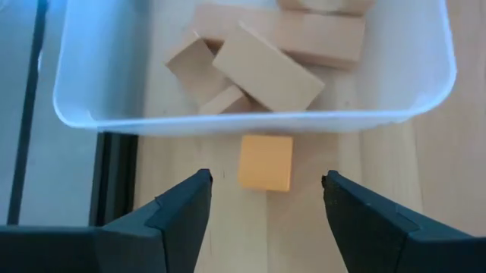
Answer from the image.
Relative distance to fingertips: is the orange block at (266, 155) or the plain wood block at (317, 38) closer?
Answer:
orange block
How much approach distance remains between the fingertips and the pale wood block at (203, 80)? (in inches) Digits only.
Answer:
3.1
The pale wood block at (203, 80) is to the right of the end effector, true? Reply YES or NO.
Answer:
NO
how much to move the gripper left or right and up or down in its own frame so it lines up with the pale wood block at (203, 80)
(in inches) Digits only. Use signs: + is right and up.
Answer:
-1.6, 1.4
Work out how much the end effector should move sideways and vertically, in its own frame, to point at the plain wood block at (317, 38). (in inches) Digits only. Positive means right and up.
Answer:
1.4, 2.5
